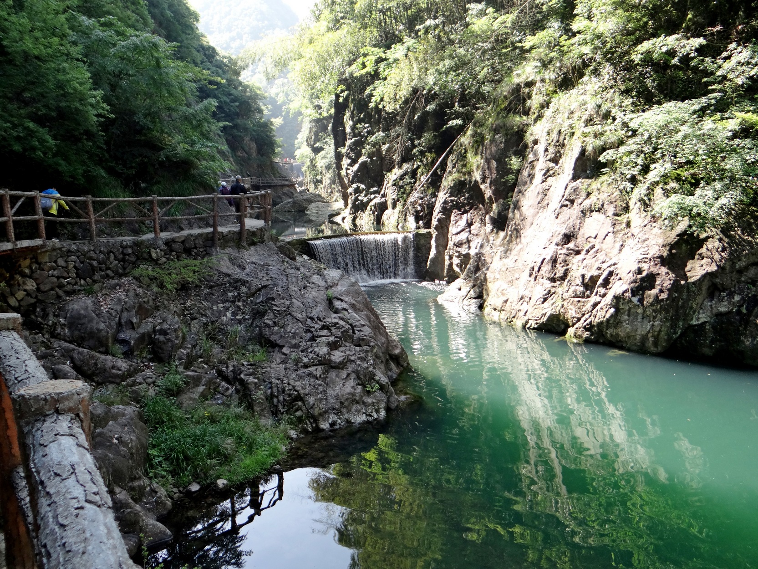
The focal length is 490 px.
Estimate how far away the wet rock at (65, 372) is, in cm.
650.8
